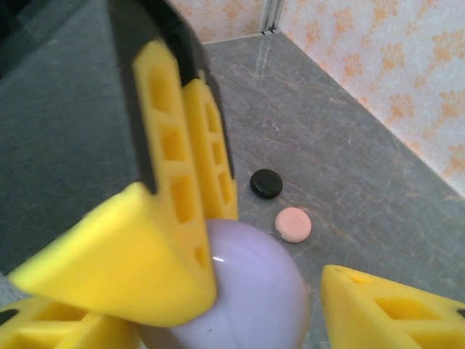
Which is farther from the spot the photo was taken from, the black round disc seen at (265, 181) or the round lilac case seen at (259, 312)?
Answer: the black round disc
